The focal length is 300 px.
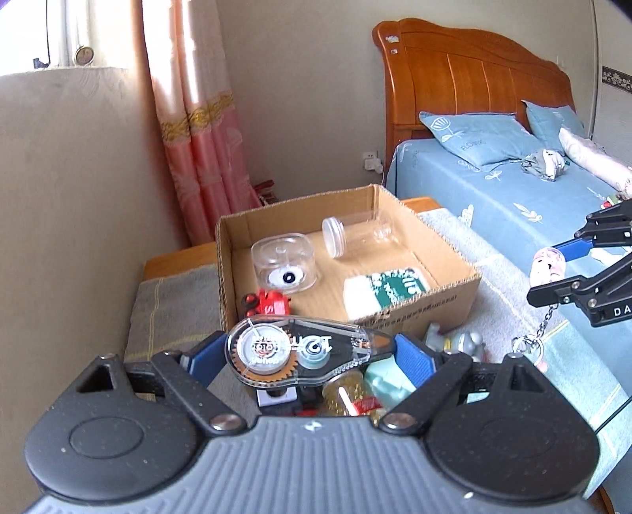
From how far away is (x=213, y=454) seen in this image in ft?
0.158

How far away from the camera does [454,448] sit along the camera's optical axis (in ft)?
0.152

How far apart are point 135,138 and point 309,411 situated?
1.921 feet

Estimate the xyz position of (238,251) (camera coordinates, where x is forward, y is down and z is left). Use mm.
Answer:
(433, -22, 111)

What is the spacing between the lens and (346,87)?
4.002 feet

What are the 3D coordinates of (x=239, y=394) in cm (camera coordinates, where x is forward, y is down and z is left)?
(26.5, 12.6, 7.1)

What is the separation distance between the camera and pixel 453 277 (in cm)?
30.9

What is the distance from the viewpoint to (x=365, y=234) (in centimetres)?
44.7

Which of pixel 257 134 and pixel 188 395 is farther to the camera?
pixel 257 134

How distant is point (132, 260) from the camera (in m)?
0.419

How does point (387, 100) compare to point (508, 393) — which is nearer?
point (508, 393)

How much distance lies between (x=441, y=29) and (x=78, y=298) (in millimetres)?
1720

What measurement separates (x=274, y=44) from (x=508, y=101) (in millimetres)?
1312

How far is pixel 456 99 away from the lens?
117.8 cm

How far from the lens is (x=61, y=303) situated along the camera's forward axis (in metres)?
0.213

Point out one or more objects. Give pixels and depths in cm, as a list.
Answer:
- orange gear (290, 371): 11.9 cm

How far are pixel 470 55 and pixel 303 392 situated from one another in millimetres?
1728

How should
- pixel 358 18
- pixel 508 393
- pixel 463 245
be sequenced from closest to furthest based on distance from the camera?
pixel 508 393 → pixel 463 245 → pixel 358 18
